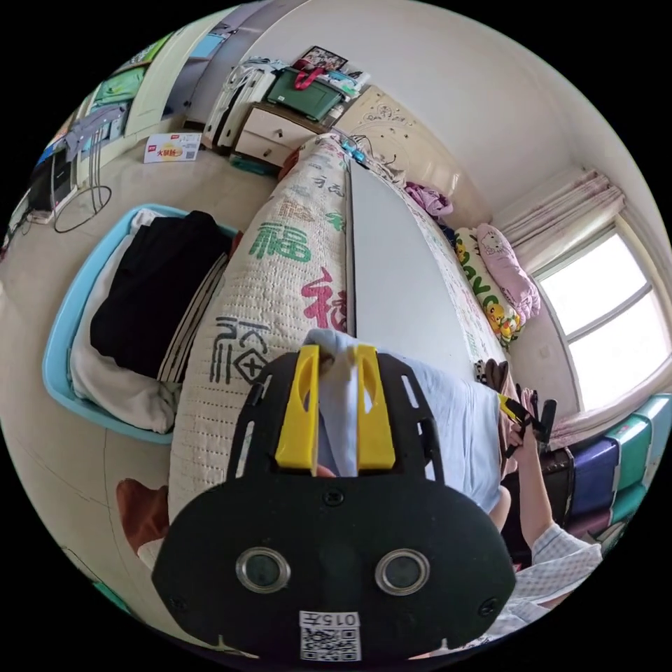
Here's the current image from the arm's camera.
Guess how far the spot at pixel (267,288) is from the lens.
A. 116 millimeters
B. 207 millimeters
B. 207 millimeters
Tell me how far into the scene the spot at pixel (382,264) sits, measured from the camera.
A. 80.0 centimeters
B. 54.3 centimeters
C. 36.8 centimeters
C. 36.8 centimeters
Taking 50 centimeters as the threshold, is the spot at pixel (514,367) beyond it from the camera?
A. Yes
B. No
A. Yes
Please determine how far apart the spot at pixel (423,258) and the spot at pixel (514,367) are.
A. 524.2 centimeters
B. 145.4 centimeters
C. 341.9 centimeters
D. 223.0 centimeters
B. 145.4 centimeters
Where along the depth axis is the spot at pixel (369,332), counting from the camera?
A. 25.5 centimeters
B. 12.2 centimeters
A. 25.5 centimeters
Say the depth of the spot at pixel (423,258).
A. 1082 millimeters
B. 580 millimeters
B. 580 millimeters
